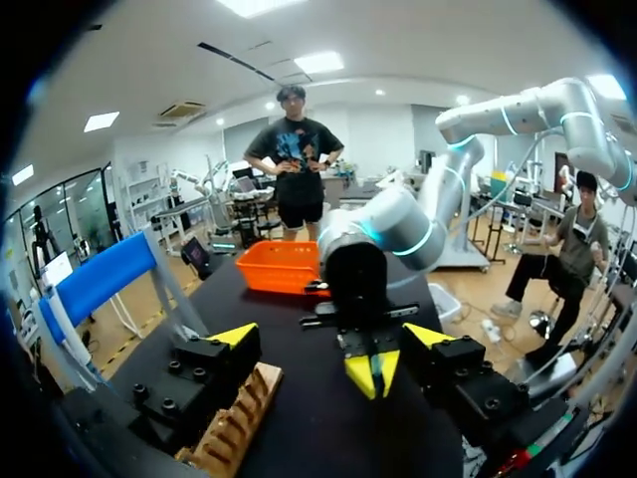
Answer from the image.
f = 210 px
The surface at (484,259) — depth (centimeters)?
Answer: 186.9cm
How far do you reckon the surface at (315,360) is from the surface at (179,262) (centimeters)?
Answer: 319.3cm
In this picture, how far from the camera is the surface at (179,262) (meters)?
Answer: 2.628m
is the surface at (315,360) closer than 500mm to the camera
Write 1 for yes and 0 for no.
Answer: 1
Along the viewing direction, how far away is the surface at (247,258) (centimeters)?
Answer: 58.1cm
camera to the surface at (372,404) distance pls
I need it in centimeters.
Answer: 25.4cm
